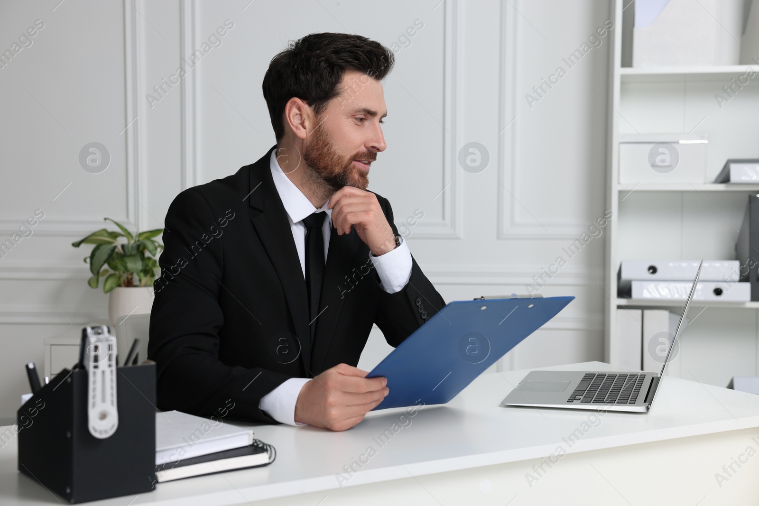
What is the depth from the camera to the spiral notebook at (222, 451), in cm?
83.3
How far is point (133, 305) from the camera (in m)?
2.672
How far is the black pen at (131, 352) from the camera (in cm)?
75.8
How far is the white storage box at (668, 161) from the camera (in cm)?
257.6
